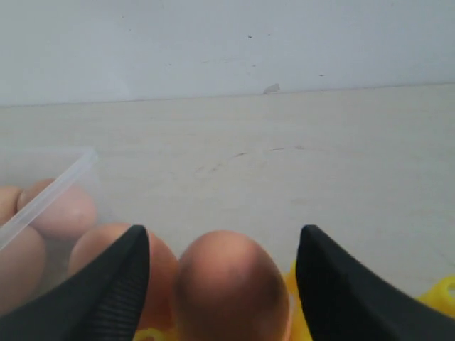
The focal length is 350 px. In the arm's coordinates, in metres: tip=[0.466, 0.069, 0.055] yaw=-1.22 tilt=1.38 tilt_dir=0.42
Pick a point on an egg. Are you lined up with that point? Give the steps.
Egg: pixel (227, 284)
Where the gripper would land if it went straight down: (224, 248)
Offset right in the picture ≈ 0.002 m
Offset up in the picture ≈ -0.016 m
Picture right, in the arm's axes = (cos(yaw), sin(yaw)) = (cos(-1.22), sin(-1.22)) = (0.344, -0.939)
Picture up, in the arm's axes = (-sin(yaw), cos(yaw)) = (0.939, 0.344)
Move = offset right × picture right + offset up × picture up = 0.002 × (0.344, -0.939) + (-0.016) × (0.939, 0.344) = (-0.014, -0.007) m
Goal = tip + move = (0.466, 0.069) + (-0.014, -0.007) = (0.452, 0.062) m
Length of the move = √((-0.014)² + (-0.007)²) = 0.016 m
Lined up (within 0.02 m)? 0.016 < 0.02, so yes
